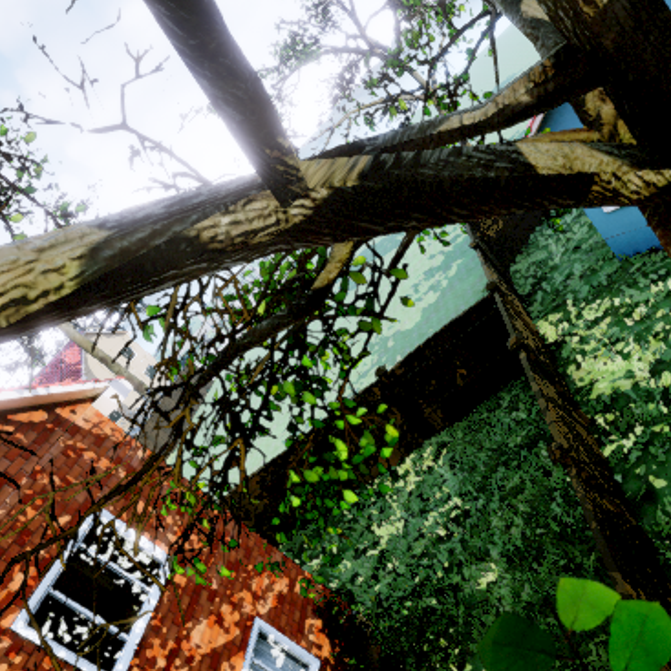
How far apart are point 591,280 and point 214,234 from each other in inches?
593

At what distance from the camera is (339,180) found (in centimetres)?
187

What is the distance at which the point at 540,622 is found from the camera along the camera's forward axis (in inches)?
330

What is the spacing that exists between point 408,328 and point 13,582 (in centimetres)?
1732

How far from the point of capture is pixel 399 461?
15.2m

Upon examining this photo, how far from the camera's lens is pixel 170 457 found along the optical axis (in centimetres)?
3657

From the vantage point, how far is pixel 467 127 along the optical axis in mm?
2926

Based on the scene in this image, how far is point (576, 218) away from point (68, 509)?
16.6 meters

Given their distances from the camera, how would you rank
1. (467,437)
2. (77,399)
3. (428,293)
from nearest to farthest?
(77,399) → (467,437) → (428,293)

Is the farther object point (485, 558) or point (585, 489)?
point (485, 558)

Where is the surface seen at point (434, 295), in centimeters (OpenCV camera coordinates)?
(413, -160, 2339)

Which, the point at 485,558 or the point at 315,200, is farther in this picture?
the point at 485,558

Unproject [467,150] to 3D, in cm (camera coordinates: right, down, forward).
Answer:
(49, -67, 213)

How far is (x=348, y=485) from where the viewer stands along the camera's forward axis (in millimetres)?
15698

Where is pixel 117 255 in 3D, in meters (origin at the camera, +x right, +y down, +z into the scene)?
(-0.54, -0.20, 1.59)

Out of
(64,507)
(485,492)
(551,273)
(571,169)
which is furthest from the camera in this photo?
(551,273)

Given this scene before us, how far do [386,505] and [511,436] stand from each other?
3.65 meters

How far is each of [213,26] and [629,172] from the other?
188 centimetres

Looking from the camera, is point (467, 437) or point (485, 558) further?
point (467, 437)

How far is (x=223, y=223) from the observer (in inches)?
67.4

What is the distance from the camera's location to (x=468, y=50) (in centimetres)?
849

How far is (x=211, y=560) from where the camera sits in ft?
30.4

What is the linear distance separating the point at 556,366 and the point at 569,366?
0.31m
